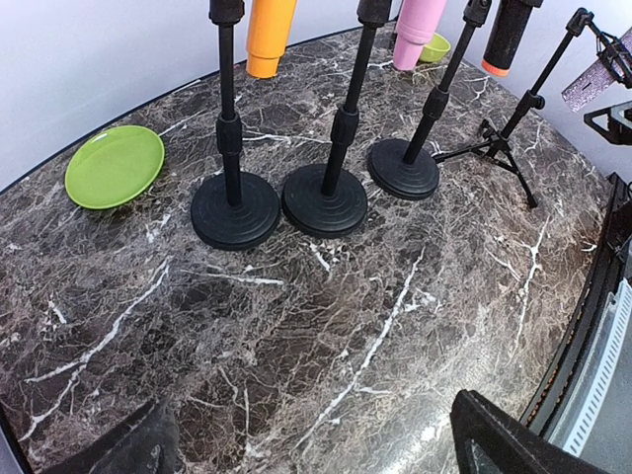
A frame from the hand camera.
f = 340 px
[request] Please give the three-axis offset from the jaws to the green plate near x=119, y=162. (in centimeters)
[reply] 26.7 cm left, 1.5 cm up and 36.0 cm forward in the hand's frame.
[request] Please give the three-axis offset from the jaws to the pink microphone. (in centimeters)
[reply] 8.4 cm right, 15.9 cm up and 20.5 cm forward in the hand's frame.
